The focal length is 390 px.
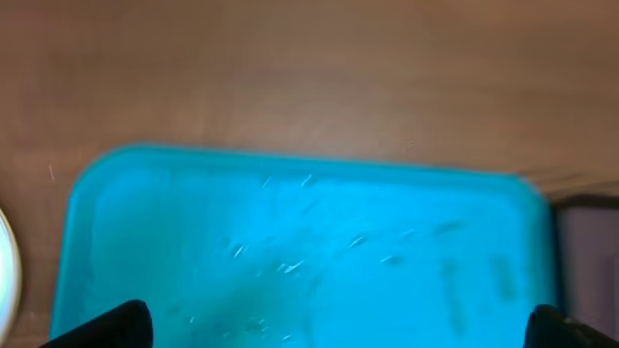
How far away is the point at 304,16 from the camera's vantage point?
36.6 centimetres

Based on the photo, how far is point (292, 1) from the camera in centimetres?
36.7

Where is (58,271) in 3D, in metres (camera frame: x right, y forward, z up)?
(-0.178, 0.285, -0.070)

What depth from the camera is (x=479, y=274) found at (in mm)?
349

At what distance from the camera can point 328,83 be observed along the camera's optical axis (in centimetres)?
35.9

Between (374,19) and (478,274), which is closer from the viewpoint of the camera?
(478,274)

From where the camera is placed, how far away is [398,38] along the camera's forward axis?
0.384 m

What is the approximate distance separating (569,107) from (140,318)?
1.564ft

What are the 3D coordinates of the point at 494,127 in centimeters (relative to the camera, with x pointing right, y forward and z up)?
(19.3, 38.8, 4.8)

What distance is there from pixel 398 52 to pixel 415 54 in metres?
0.018

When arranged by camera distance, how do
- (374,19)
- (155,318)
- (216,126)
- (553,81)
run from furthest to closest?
(553,81) → (374,19) → (216,126) → (155,318)

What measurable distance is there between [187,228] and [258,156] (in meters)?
0.081

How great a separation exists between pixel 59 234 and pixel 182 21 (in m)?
0.195

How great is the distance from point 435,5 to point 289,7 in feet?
0.515

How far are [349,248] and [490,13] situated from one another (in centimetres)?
30.5

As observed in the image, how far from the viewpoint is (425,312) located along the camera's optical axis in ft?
1.087

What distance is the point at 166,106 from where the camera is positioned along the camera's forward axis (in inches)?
12.79

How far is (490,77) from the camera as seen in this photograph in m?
0.398

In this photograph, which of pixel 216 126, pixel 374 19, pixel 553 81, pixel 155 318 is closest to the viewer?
pixel 155 318

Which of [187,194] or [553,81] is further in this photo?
[553,81]

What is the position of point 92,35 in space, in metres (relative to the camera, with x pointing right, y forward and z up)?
(-0.173, 0.324, 0.111)

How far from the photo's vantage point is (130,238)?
298mm

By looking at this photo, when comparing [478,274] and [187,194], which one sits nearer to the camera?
[187,194]
